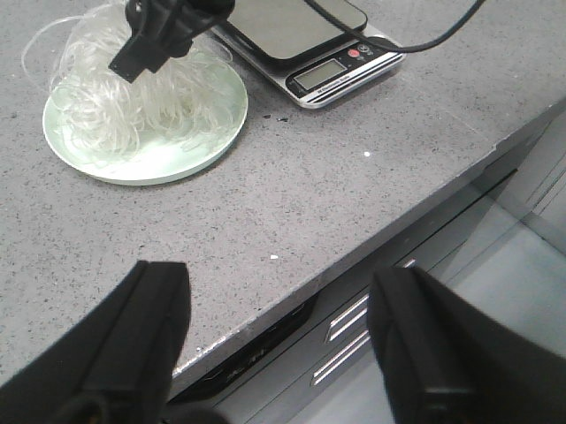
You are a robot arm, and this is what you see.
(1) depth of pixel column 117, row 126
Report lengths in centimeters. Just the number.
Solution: 36.8
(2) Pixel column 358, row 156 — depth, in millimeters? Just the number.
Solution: 398
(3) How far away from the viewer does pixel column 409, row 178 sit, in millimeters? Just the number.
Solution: 384
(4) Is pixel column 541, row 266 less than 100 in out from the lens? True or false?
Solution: True
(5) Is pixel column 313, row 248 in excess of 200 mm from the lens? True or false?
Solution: True
